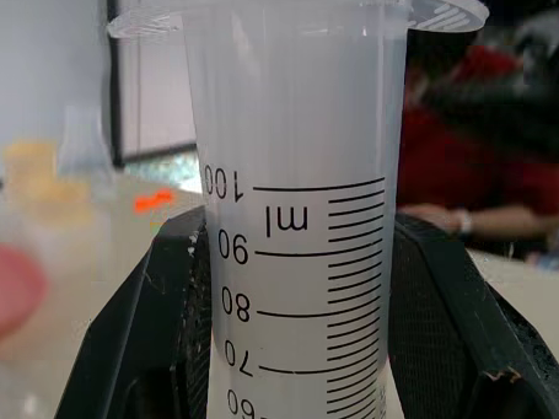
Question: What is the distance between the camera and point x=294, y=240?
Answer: 7.6 centimetres

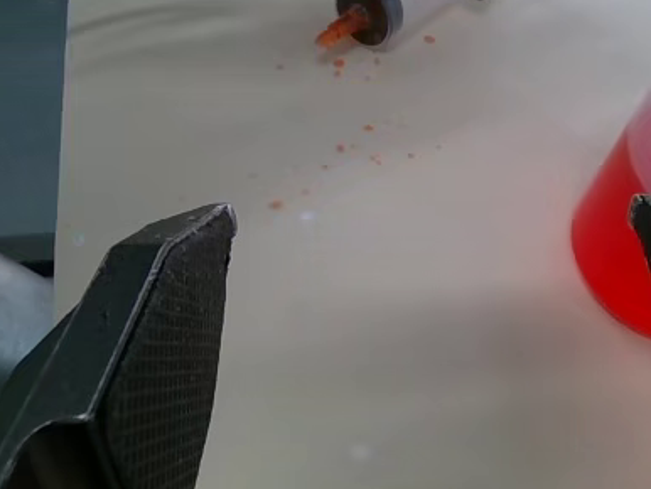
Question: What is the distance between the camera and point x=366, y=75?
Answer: 32.1 centimetres

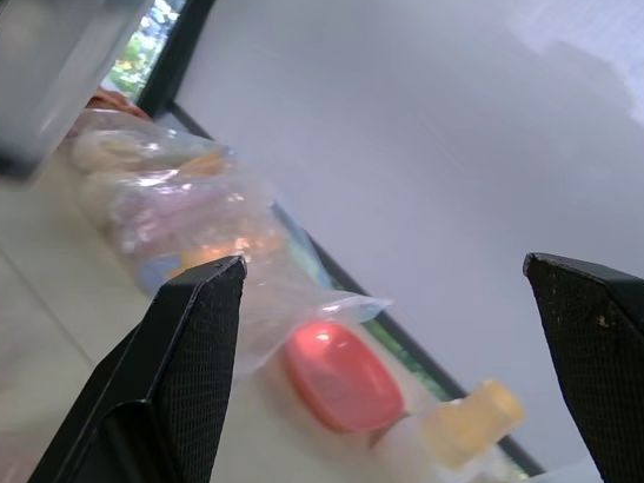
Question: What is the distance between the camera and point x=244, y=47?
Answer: 81.5 centimetres

